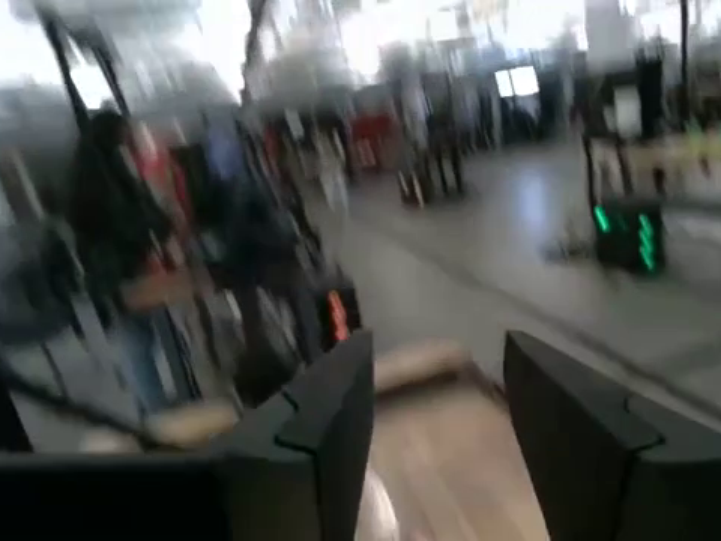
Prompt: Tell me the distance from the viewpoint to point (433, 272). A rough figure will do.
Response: 4.0 m

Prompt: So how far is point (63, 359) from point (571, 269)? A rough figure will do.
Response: 3.4 m

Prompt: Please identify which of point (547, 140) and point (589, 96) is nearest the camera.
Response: Point (589, 96)

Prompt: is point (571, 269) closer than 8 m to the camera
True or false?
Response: True

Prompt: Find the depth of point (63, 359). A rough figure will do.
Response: 3.0 m

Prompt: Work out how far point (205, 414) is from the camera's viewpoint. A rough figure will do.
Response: 0.9 m

